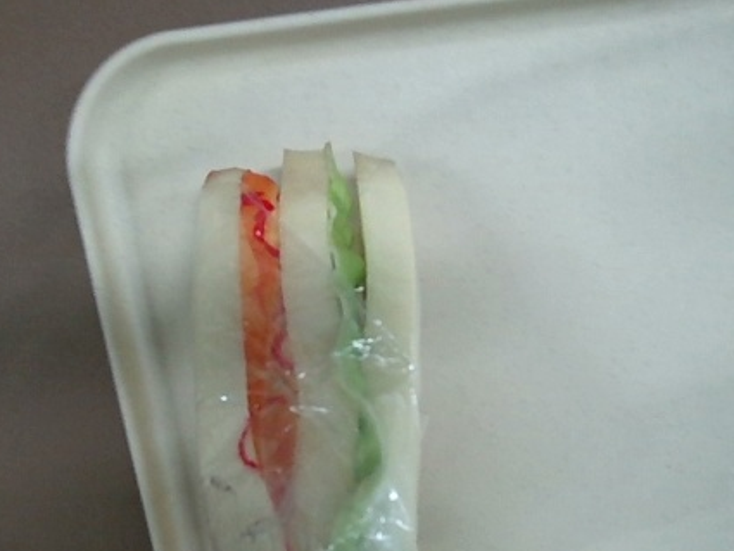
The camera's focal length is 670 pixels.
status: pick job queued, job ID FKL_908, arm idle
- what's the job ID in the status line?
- The job ID is FKL_908.
- Please verify whether the lens is less than 10 inches from point (142, 66).
- Yes
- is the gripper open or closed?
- Can't tell, gripper not in view.
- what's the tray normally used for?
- It's normally used for holding or carrying food and other items.
- Is point (670, 529) out past 5 inches from the camera?
- Yes
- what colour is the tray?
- The tray is off-white.
